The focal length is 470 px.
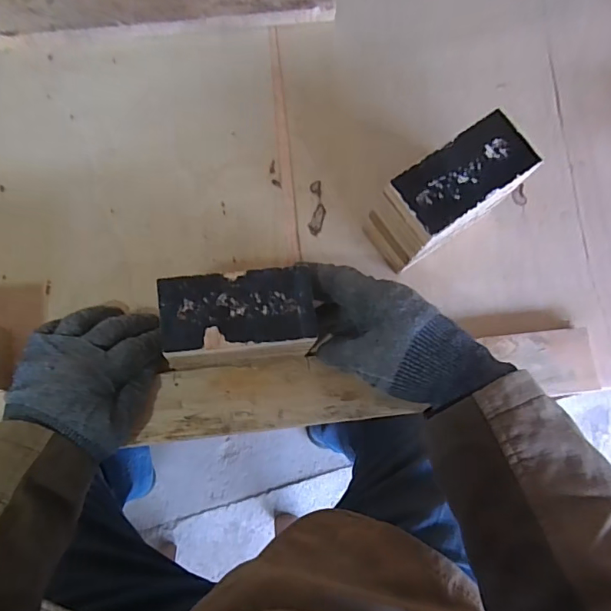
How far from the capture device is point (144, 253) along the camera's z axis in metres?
0.445

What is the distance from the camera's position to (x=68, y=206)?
1.478 ft

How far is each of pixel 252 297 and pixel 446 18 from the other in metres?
0.405

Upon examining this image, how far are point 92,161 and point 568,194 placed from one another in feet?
1.587

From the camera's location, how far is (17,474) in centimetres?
28.7

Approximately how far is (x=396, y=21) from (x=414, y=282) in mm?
284

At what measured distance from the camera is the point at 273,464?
3.241 ft

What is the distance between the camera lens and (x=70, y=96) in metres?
0.480

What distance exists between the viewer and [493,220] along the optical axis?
50.8 cm

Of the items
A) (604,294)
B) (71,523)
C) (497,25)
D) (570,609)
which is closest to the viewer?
(570,609)

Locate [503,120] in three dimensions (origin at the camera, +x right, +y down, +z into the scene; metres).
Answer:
(0.161, -0.150, 0.432)

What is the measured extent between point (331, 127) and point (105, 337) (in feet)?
1.036

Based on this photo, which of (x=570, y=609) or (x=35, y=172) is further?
(x=35, y=172)

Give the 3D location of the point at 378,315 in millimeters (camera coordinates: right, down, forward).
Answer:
(52, 9, 356)

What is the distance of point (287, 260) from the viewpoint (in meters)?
0.469

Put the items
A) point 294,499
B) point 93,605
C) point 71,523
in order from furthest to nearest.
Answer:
point 294,499, point 93,605, point 71,523

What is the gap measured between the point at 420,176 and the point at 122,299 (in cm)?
28.1

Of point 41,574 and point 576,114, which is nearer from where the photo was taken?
point 41,574

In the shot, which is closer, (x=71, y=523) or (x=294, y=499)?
(x=71, y=523)

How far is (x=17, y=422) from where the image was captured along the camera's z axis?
1.051 ft

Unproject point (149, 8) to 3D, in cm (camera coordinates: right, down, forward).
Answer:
(-16.3, -30.2, 50.3)

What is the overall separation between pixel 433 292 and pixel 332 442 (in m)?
0.449

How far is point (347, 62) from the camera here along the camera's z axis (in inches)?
20.88
